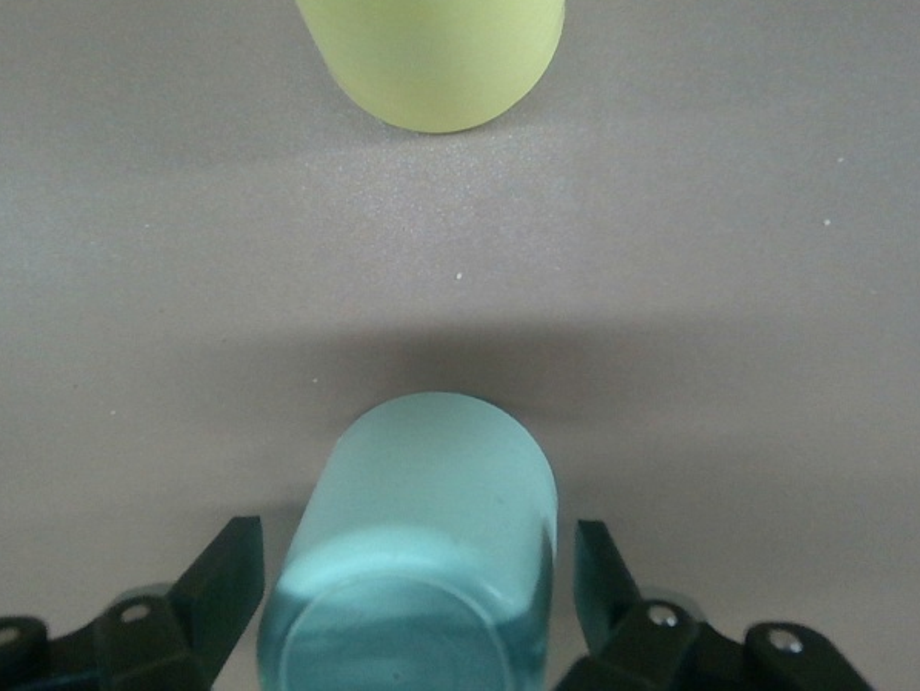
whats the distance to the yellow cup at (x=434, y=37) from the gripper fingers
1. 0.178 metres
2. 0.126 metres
2
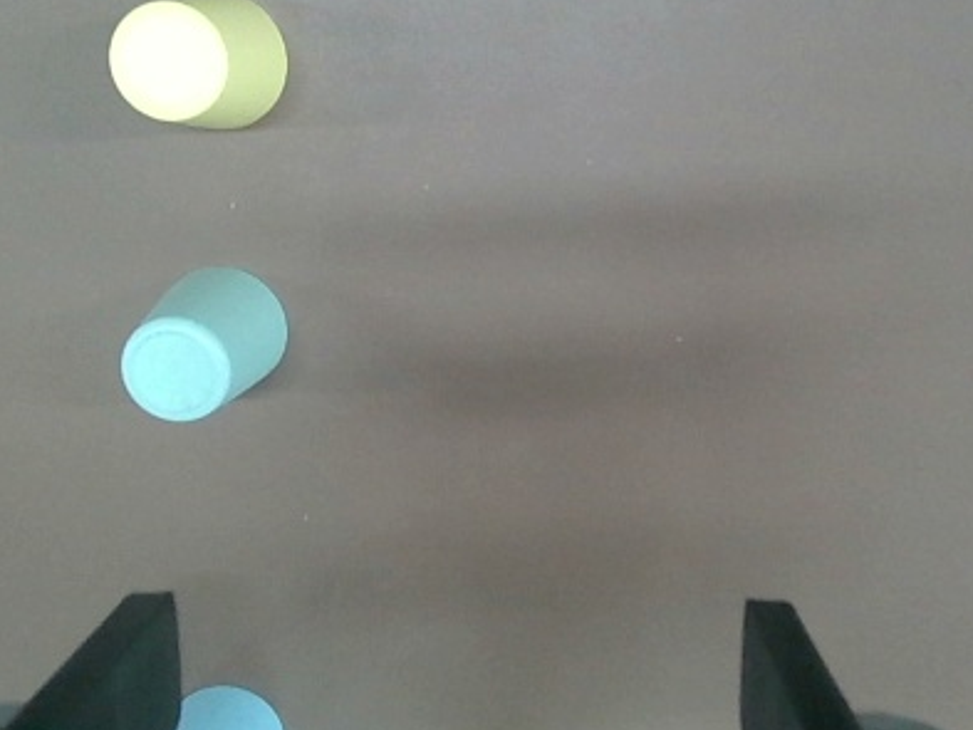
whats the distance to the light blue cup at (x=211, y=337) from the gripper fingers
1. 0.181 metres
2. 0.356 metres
2
